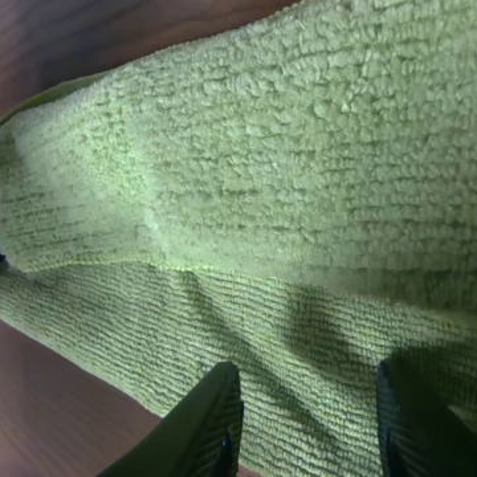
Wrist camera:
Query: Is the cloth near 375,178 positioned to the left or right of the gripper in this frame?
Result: right
